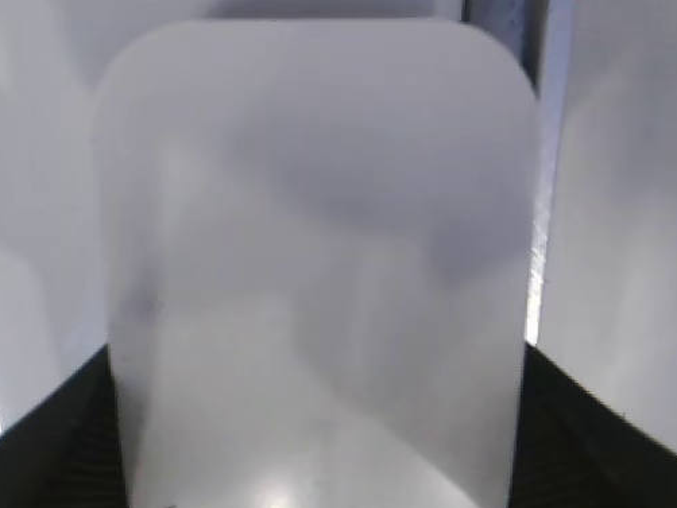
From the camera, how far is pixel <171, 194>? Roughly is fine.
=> 0.09 m
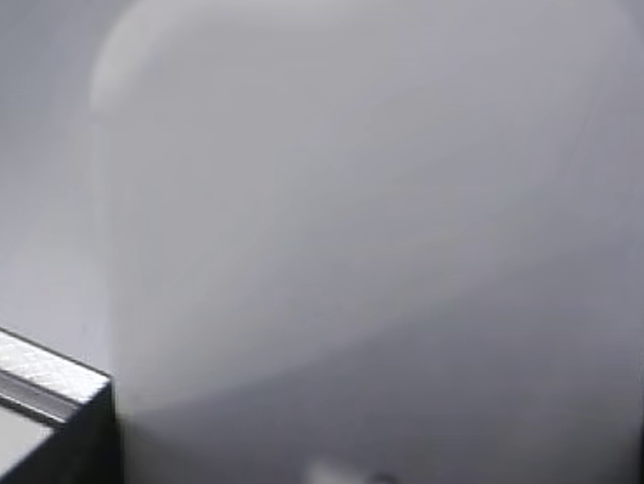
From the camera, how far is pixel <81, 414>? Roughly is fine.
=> 0.10 m
